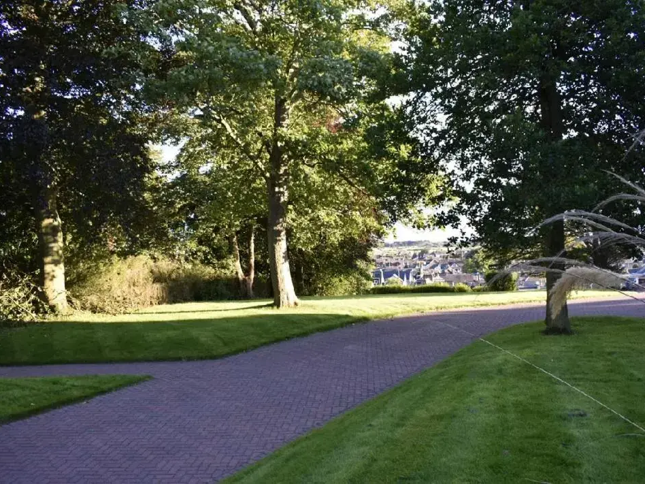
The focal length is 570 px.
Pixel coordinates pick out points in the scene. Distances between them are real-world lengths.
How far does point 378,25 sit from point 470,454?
19240 mm

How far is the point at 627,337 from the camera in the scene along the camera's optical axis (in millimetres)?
12893

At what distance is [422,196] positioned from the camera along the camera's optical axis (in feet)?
56.1

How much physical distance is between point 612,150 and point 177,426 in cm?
1080

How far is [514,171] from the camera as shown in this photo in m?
12.5

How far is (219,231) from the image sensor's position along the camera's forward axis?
3531 centimetres

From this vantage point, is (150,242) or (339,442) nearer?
(339,442)

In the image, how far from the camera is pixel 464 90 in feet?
45.9

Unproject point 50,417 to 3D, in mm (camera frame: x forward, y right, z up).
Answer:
(9284, -4407, -2839)

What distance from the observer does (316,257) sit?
38.7 m

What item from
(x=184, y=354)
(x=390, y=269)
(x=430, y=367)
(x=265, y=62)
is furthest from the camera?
(x=390, y=269)

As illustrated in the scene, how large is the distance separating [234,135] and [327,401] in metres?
13.1

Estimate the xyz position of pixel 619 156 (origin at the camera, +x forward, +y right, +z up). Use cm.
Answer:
(1275, 663, 191)

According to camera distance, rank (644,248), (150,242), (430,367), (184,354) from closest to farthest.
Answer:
(644,248)
(430,367)
(184,354)
(150,242)

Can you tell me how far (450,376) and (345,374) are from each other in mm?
2798

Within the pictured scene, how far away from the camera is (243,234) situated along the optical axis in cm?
3849

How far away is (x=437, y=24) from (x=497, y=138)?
512 centimetres

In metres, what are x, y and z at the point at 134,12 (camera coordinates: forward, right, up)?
(16.55, -5.43, 6.62)

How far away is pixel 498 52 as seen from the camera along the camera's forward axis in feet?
41.3

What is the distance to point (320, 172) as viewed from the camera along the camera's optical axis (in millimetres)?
23126

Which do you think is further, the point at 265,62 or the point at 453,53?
the point at 265,62

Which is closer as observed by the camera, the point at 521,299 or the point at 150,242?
the point at 150,242

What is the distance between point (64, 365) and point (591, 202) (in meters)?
12.4
